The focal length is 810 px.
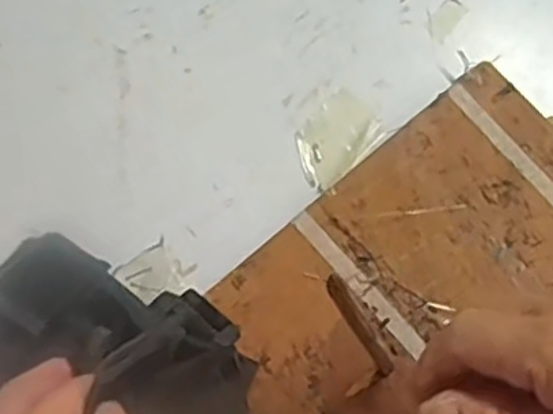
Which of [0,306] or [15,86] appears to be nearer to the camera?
[0,306]

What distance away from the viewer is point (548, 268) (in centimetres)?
40.0

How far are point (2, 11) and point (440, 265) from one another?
0.289 metres

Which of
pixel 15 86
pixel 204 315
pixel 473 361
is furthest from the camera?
pixel 15 86

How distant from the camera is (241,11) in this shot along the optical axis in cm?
47.7

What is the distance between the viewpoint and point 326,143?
0.447 m

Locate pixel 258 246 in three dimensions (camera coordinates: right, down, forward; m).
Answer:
(-0.008, 0.021, 0.437)

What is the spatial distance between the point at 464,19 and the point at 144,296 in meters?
0.234

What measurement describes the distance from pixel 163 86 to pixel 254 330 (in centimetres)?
15.1

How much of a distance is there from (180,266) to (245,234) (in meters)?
0.037

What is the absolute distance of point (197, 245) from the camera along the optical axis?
44.1cm

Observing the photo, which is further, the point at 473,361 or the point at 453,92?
the point at 453,92

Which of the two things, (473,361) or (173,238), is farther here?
(173,238)

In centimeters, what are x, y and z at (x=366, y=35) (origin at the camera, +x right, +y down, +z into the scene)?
(5.2, -9.8, 46.3)

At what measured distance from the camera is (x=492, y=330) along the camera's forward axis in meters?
0.249

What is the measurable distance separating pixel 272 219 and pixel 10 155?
14.8 cm

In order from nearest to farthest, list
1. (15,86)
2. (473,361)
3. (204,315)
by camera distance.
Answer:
(473,361), (204,315), (15,86)

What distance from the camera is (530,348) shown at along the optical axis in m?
0.237

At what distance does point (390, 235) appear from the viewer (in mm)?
416

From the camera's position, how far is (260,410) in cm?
40.0

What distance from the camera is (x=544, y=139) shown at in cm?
41.8

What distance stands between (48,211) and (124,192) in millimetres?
40

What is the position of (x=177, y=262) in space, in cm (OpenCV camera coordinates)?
(-5.0, 2.9, 44.0)
